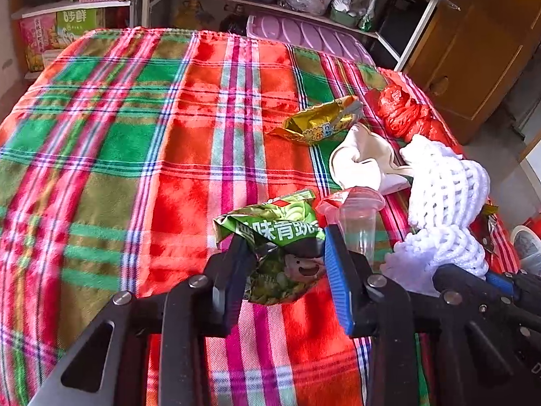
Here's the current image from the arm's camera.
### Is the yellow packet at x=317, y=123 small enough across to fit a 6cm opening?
yes

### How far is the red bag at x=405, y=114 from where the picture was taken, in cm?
26.4

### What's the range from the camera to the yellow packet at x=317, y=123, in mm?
227

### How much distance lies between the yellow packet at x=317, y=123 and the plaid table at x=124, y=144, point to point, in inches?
6.6

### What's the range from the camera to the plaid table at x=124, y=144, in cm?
17.8

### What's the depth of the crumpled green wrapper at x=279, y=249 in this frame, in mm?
112

